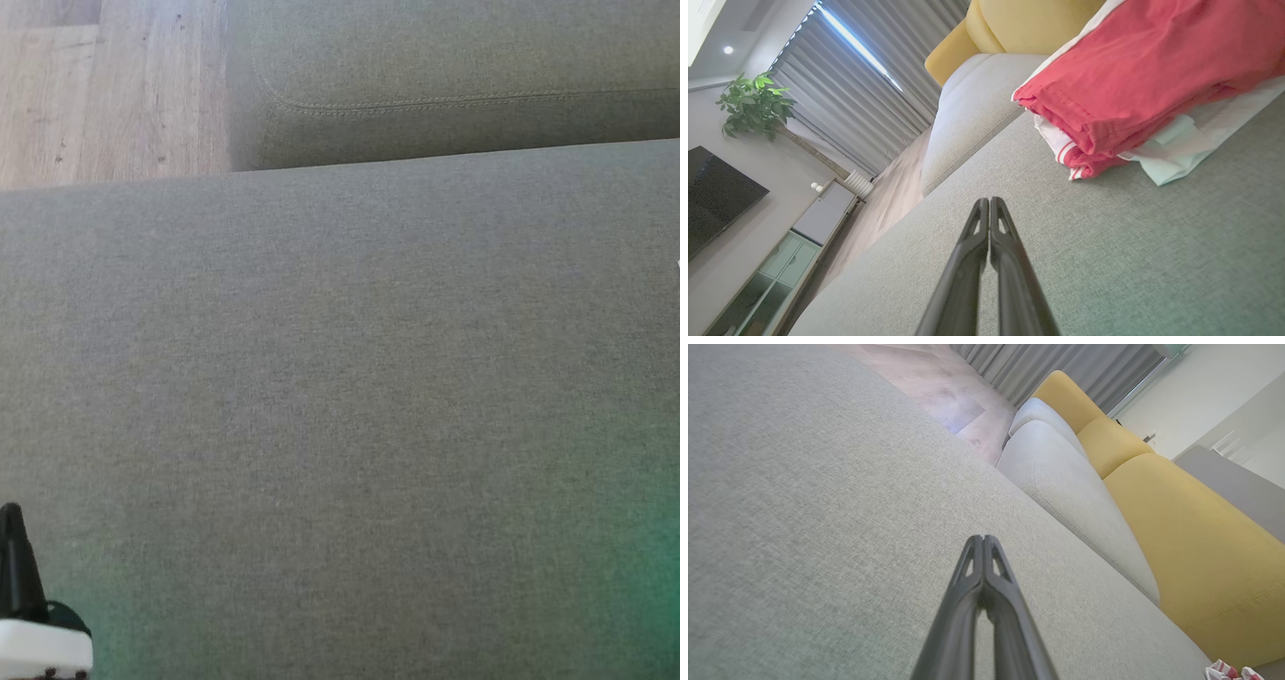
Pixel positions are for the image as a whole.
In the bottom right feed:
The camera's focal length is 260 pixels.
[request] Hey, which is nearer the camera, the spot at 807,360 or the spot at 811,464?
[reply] the spot at 811,464
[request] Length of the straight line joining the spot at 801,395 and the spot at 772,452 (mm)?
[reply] approximately 88 millimetres
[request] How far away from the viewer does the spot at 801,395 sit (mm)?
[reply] approximately 218 millimetres
